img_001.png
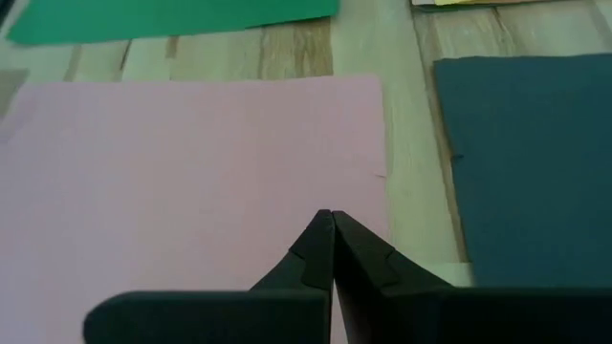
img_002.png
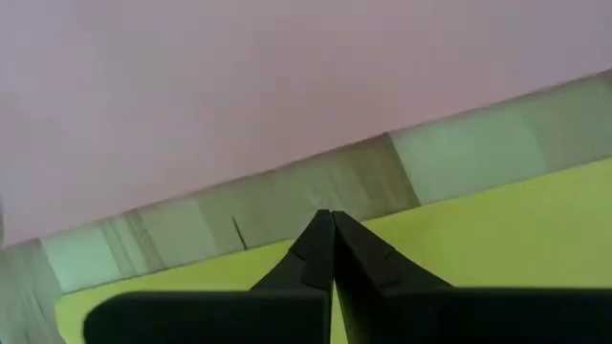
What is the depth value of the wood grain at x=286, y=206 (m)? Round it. 0.13 m.
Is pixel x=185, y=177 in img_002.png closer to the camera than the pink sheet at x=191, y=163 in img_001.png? Yes.
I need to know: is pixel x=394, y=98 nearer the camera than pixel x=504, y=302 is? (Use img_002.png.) No.
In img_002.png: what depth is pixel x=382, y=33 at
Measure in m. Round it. 0.12 m.
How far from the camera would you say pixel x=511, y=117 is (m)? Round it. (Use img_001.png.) 0.22 m.
